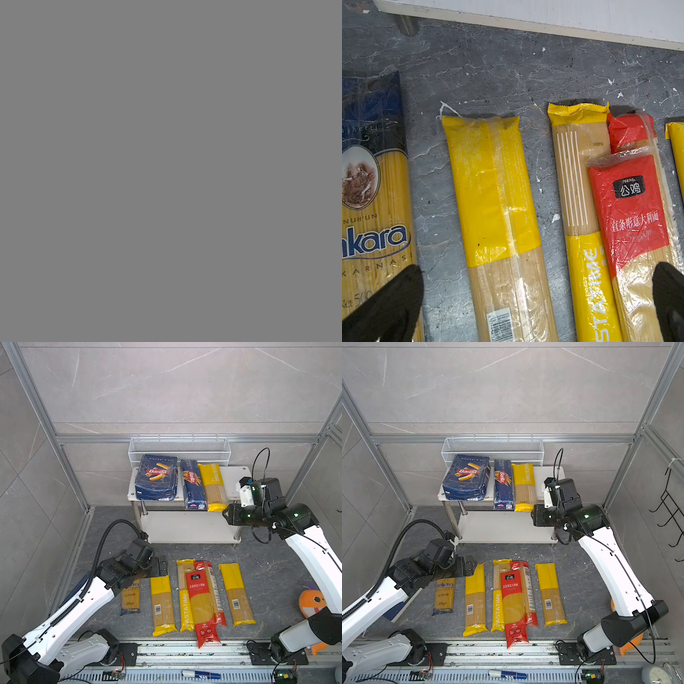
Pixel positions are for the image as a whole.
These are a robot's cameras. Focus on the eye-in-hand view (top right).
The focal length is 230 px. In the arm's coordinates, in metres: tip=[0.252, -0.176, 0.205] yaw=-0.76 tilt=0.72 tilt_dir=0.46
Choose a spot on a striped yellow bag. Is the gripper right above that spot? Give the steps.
Striped yellow bag: at (579, 180)
Spot straight below the gripper: (491, 229)
Offset right in the image: about 0.106 m
Offset up in the image: about 0.050 m
Image right, in the arm's axes = (cos(yaw), sin(yaw)) = (cos(-0.76), sin(-0.76)) = (0.725, -0.689)
Image up, in the arm's axes = (-sin(yaw), cos(yaw)) = (0.689, 0.725)
Move = offset right * image right + offset up * image up = 0.106 * (0.725, -0.689) + 0.050 * (0.689, 0.725) = (0.111, -0.037) m
Goal = tip + move = (0.252, -0.176) + (0.111, -0.037) = (0.363, -0.213) m
Length of the move = sqrt(0.111^2 + (-0.037)^2) = 0.117 m
Lined up (within 0.02 m)? 0.117 >= 0.02, so no
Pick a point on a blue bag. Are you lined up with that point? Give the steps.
Blue bag: at (363, 201)
Spot straight below the gripper: (491, 229)
Offset right in the image: about -0.117 m
Offset up in the image: about 0.029 m
Image right, in the arm's axes = (cos(yaw), sin(yaw)) = (cos(-0.76), sin(-0.76)) = (0.725, -0.689)
Image up, in the arm's axes = (-sin(yaw), cos(yaw)) = (0.689, 0.725)
Move = offset right * image right + offset up * image up = -0.117 * (0.725, -0.689) + 0.029 * (0.689, 0.725) = (-0.065, 0.102) m
Goal = tip + move = (0.252, -0.176) + (-0.065, 0.102) = (0.187, -0.074) m
Length of the move = sqrt((-0.065)^2 + 0.102^2) = 0.121 m
Lined up (within 0.02 m)? 0.121 >= 0.02, so no
